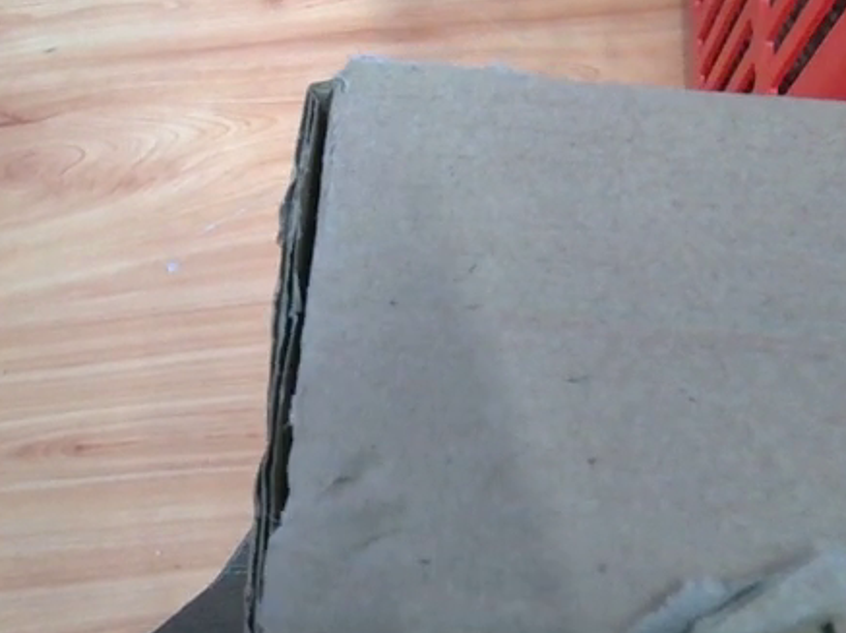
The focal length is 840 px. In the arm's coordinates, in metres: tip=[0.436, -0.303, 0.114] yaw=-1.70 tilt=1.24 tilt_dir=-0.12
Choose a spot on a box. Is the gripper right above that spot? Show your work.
Box: at (694, 455)
Where the gripper would land: (305, 531)
Offset right in the image ≈ 0.042 m
Offset up in the image ≈ -0.007 m, after correcting for the viewing angle (in raw pixels, the point is above the landing spot)
Image right, in the arm's axes = (cos(yaw), sin(yaw)) = (cos(-1.70), sin(-1.70)) = (-0.129, -0.992)
Image up, in the arm's axes = (-sin(yaw), cos(yaw)) = (0.992, -0.129)
Move = offset right * image right + offset up * image up = 0.042 * (-0.129, -0.992) + (-0.007) * (0.992, -0.129) = (-0.012, -0.041) m
Goal = tip + move = (0.436, -0.303) + (-0.012, -0.041) = (0.424, -0.344) m
Distance to move = sqrt((-0.012)^2 + (-0.041)^2) = 0.043 m
Lined up (within 0.02 m)? 0.043 >= 0.02, so no
